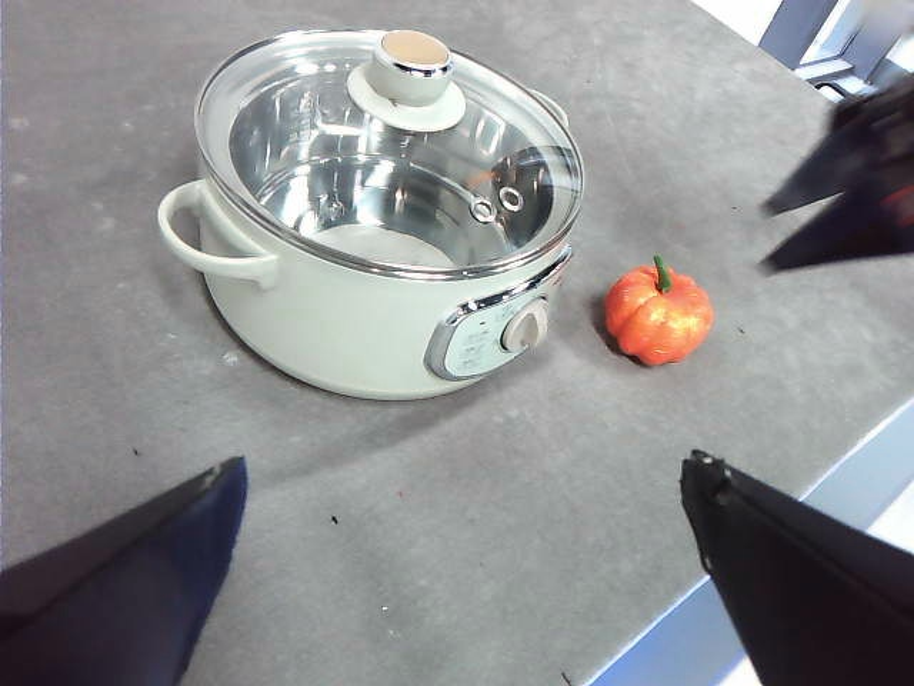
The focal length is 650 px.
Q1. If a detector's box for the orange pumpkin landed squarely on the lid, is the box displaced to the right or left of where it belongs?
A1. left

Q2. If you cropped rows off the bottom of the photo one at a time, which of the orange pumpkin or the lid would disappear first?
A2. the orange pumpkin

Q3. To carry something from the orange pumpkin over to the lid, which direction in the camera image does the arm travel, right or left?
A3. left

